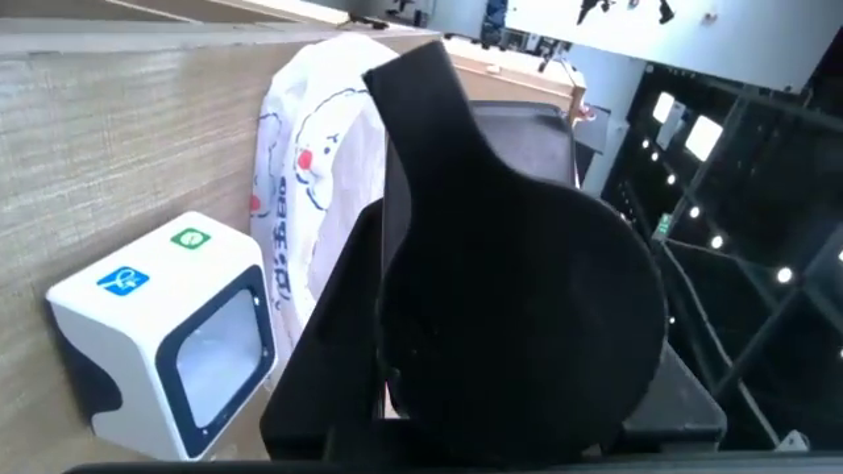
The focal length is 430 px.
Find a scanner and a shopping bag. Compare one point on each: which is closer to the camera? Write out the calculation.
Scanner: at (171, 328), depth ≈ 21.0 cm
Shopping bag: at (315, 157), depth ≈ 30.1 cm
Depths: 21.0 < 30.1
Answer: scanner
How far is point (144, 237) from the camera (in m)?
0.24
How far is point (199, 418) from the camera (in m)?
0.25
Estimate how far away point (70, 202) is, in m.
0.20
